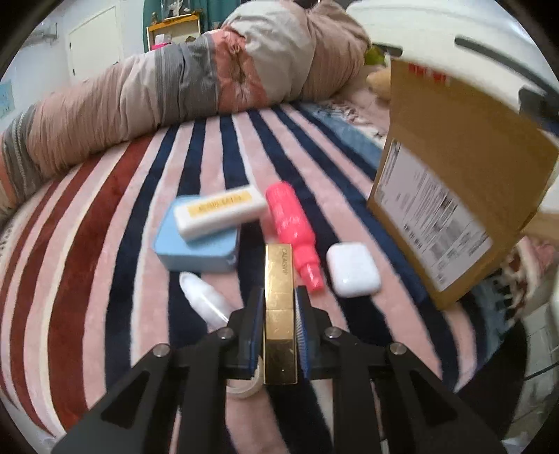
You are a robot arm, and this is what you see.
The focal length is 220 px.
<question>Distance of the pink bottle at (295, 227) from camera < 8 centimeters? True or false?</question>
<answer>false</answer>
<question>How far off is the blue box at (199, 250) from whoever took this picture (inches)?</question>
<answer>6.8 inches</answer>
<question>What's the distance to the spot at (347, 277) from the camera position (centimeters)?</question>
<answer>16.5 centimeters</answer>
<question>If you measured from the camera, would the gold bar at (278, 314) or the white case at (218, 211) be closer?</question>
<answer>the gold bar</answer>
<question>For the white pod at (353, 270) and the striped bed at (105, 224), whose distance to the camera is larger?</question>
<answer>the striped bed</answer>
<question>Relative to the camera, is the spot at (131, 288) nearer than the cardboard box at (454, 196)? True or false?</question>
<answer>false</answer>
